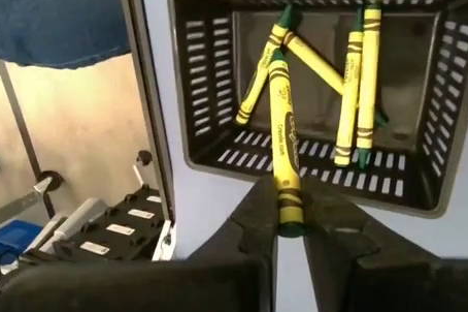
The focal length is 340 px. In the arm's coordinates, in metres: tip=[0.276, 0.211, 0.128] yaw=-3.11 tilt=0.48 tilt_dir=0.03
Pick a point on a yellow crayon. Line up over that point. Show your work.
Yellow crayon: pixel (283, 141)
Going straight down, the gripper lands at: (355, 117)
Offset right in the image ≈ -0.007 m
Offset up in the image ≈ 0.015 m (as if seen from straight overhead; perspective puts the point's pixel below the landing spot)
Image right, in the arm's axes = (cos(yaw), sin(yaw)) = (cos(-3.11), sin(-3.11)) = (-1.000, -0.032)
Image up, in the arm's axes = (-sin(yaw), cos(yaw)) = (0.032, -1.000)
Move = offset right × image right + offset up × image up = -0.007 × (-1.000, -0.032) + 0.015 × (0.032, -1.000) = (0.007, -0.015) m
Target = tip + move = (0.276, 0.211) + (0.007, -0.015) = (0.283, 0.196) m
Length of the move = √(0.007² + (-0.015)²) = 0.017 m
Lined up already (within 0.02 m)? 0.017 < 0.02, so yes
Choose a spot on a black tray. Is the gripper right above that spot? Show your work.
Black tray: pixel (464, 79)
Going straight down, the gripper lands at: (355, 117)
Offset right in the image ≈ 0.048 m
Offset up in the image ≈ 0.029 m
Image right, in the arm's axes = (cos(yaw), sin(yaw)) = (cos(-3.11), sin(-3.11)) = (-1.000, -0.032)
Image up, in the arm's axes = (-sin(yaw), cos(yaw)) = (0.032, -1.000)
Move = offset right × image right + offset up × image up = 0.048 × (-1.000, -0.032) + 0.029 × (0.032, -1.000) = (-0.047, -0.031) m
Target = tip + move = (0.276, 0.211) + (-0.047, -0.031) = (0.229, 0.180) m
Length of the move = √((-0.047)² + (-0.031)²) = 0.056 m
Lined up (within 0.02 m)? 0.056 ≥ 0.02, so no
